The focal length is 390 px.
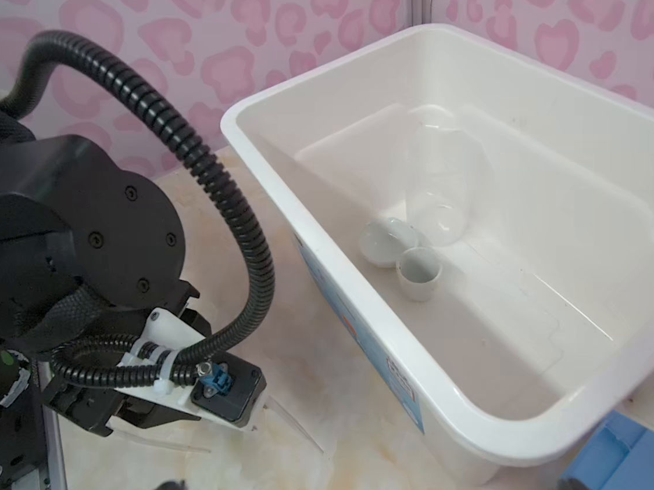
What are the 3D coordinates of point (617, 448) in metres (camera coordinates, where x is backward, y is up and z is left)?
(-0.258, -0.142, -0.216)

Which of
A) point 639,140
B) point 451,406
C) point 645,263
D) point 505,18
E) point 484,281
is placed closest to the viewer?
point 451,406

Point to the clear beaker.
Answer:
(440, 183)

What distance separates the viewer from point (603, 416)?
0.13 metres

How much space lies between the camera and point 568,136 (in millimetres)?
293

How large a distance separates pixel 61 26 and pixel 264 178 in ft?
1.54

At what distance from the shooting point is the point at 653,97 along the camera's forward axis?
0.47 meters

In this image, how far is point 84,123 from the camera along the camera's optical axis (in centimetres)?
62.7

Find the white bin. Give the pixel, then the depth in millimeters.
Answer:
[507, 436], 134 millimeters

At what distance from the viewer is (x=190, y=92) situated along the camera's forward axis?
2.219ft

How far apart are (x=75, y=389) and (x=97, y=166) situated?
6.54 inches

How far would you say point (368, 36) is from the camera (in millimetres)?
770

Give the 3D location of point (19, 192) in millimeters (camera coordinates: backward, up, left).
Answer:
(-147, 16, 103)

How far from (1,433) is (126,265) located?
322 mm

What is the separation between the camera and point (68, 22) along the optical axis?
565 millimetres

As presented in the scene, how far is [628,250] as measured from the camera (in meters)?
0.28

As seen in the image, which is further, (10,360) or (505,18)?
(505,18)

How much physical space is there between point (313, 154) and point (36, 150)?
25.1 centimetres

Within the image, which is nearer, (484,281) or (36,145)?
(36,145)
